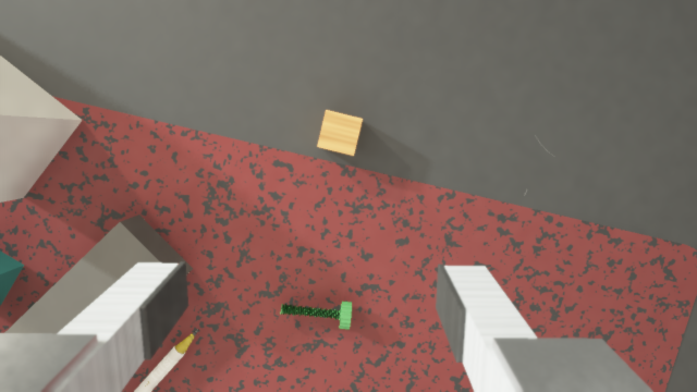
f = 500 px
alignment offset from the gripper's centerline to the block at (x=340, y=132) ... Right by 0.7 centimetres, up by 3.3 centimetres.
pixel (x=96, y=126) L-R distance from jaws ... Left by 12.3 centimetres.
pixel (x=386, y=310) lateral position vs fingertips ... Right by 3.2 centimetres.
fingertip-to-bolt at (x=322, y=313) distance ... 12.5 centimetres.
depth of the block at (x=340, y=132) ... 24.6 centimetres.
